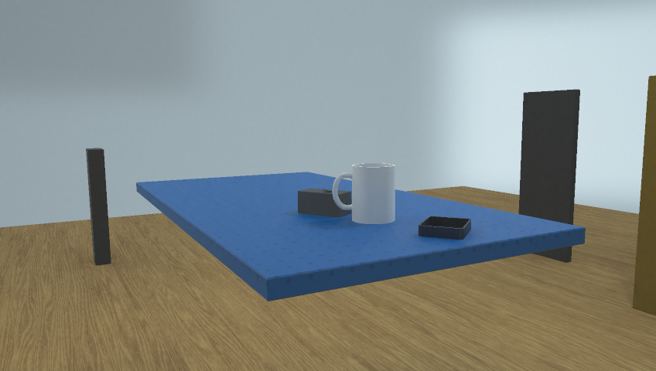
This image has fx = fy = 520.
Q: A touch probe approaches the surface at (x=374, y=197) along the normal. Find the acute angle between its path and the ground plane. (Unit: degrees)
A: 0°.
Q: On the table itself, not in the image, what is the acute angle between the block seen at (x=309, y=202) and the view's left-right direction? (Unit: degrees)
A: 31°.
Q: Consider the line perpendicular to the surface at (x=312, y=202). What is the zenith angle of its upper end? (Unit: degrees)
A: 90°.
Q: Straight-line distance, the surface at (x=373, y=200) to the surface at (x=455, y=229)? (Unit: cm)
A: 17 cm.
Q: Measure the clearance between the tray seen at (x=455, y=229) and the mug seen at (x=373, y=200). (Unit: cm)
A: 7 cm.
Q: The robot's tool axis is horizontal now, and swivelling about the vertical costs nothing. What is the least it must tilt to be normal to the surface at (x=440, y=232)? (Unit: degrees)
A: 0°.
